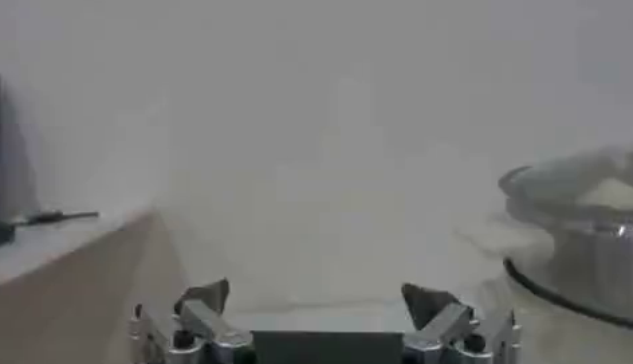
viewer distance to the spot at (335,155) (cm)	70.6
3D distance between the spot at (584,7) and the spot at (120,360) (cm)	93.7
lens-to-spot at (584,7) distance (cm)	64.0
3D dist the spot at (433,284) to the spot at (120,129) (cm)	57.7
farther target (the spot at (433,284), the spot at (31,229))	spot at (433,284)
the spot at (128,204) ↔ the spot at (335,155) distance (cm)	36.0
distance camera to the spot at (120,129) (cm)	73.3
